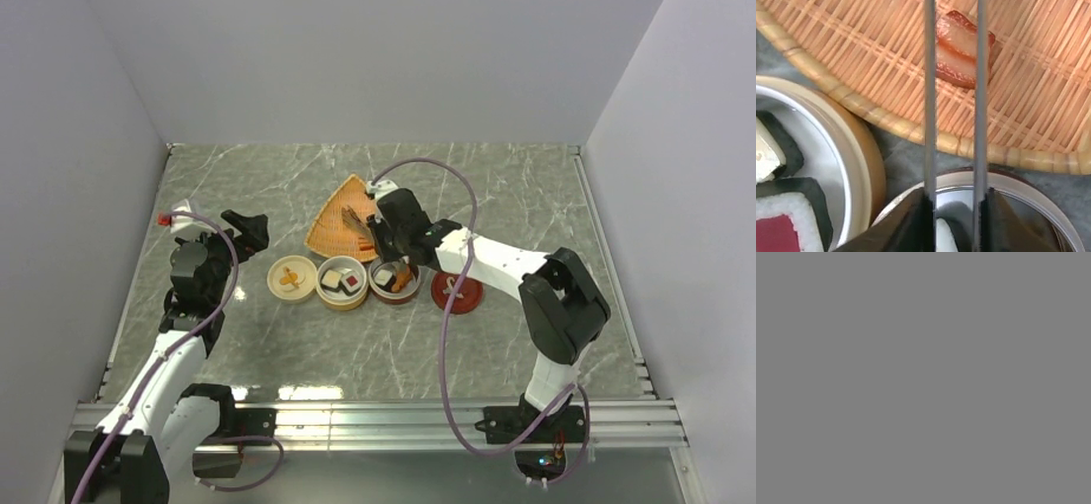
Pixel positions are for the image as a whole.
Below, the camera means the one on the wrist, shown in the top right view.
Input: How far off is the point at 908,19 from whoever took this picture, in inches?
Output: Roughly 8.8 inches from the viewpoint.
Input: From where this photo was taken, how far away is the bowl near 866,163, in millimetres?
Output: 193 millimetres.
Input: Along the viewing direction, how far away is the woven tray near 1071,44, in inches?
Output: About 7.7 inches from the camera.
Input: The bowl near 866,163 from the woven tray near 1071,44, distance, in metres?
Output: That's roughly 0.121 metres.
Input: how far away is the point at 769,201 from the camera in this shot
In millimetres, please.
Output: The camera is 185 millimetres from the point at 769,201.
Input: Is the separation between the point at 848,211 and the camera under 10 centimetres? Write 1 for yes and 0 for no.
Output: 0
